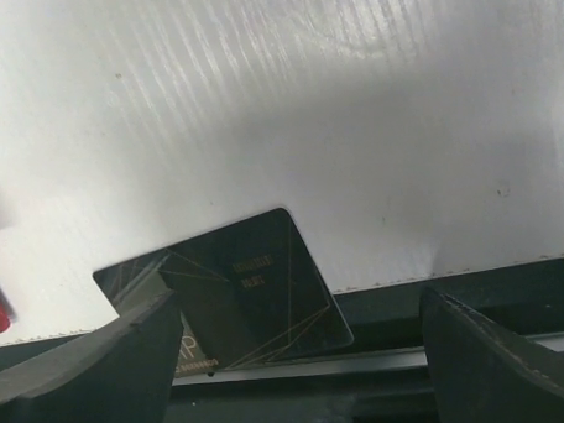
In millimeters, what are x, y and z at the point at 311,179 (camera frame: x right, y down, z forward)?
(10, -10, 160)

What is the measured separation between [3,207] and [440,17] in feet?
0.57

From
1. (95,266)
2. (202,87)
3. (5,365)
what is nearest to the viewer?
(202,87)

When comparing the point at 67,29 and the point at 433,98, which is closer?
the point at 433,98

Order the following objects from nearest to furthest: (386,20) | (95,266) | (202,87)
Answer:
(386,20) → (202,87) → (95,266)

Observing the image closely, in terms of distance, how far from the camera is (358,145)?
151mm

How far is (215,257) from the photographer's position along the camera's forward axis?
0.18 m

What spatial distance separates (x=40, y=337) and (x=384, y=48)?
19.4 cm

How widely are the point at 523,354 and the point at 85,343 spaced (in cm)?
8.7

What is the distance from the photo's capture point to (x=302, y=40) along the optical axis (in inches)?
5.65

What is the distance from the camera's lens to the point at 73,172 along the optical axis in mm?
182

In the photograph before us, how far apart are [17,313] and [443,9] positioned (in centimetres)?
21.1

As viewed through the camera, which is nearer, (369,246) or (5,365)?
(369,246)

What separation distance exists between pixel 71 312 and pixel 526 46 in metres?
0.20

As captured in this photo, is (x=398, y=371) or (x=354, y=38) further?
(x=398, y=371)

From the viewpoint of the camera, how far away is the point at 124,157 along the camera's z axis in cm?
17.5

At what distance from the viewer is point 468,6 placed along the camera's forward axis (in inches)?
5.07

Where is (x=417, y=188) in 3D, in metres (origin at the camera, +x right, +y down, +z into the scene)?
(0.043, -0.007, 0.151)

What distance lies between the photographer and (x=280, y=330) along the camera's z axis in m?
0.18

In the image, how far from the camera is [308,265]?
17.1 centimetres

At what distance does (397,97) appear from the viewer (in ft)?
0.47

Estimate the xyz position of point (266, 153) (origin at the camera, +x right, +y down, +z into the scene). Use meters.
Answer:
(-0.005, -0.019, 0.160)

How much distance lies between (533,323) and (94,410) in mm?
138
